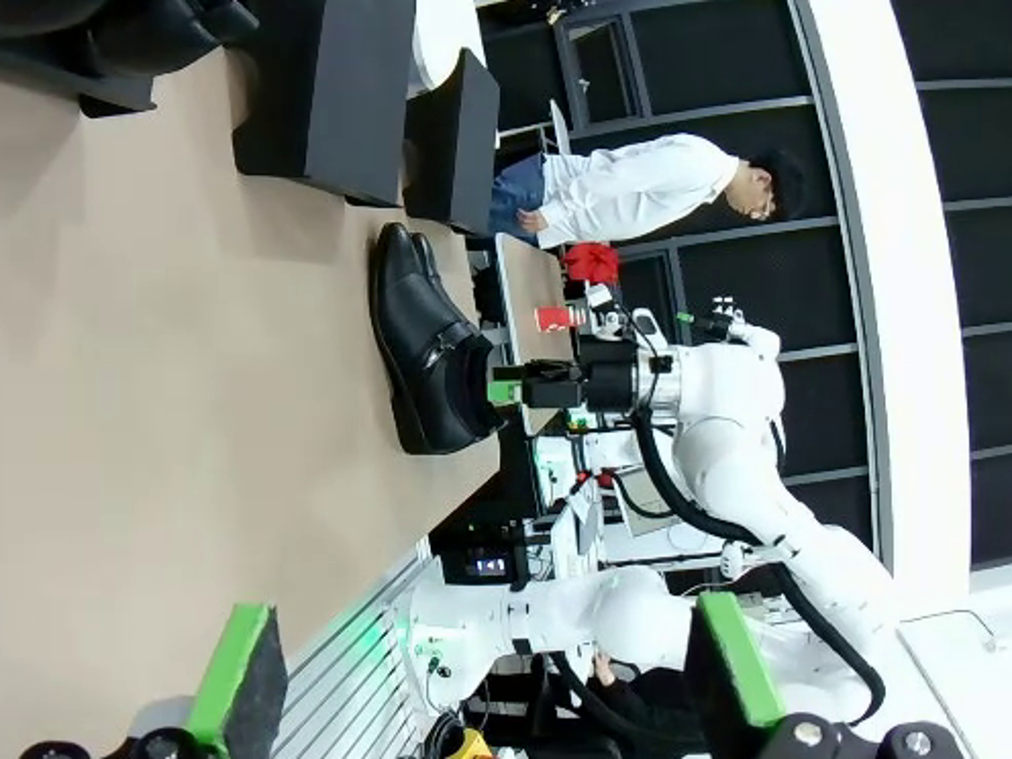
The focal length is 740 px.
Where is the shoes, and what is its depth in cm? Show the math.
Position in the image: (427, 341)
Opposite edges: (405, 224), (458, 450)
Span in pixels = sqrt((458 - 405)^2 + (450 - 224)^2) = 232 px
Physical span ≈ 26.8 cm
Distance from the camera = focal length * physical span / span in pixels = 740 * 26.8 / 232 = 85.5 cm
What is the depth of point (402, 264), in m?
0.815
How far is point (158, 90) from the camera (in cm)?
45.9
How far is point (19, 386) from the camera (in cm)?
32.6
